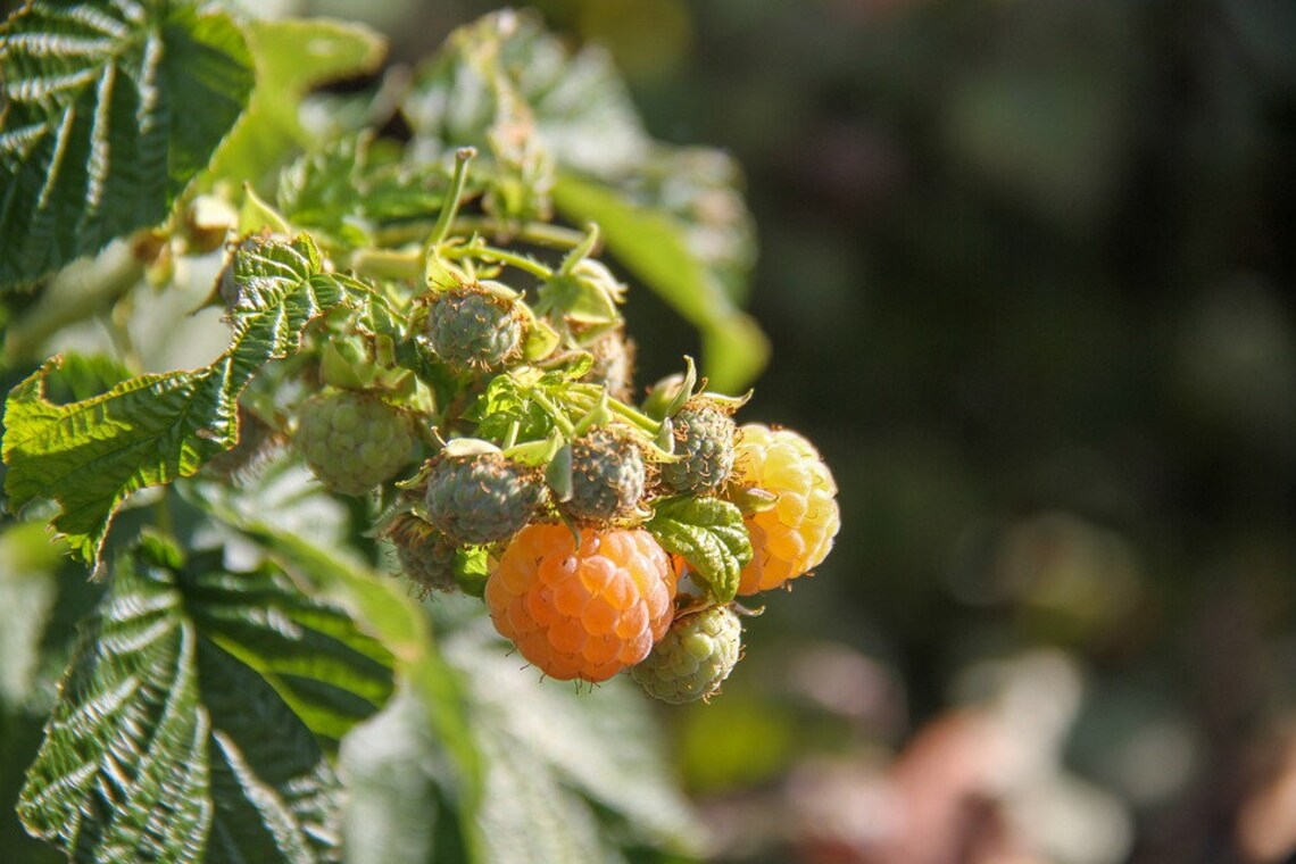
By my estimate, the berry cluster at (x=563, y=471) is 208 mm from the camera.
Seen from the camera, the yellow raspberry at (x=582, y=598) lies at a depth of 208 mm.
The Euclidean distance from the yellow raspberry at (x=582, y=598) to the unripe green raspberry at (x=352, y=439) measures 29 mm.
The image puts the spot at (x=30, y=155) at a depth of 242 mm.
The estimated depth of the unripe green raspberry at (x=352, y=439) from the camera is 216 mm.
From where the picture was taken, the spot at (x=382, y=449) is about 217 mm away.
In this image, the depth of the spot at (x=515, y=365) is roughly 219 mm.
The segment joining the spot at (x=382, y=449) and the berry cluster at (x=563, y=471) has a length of 21 mm.
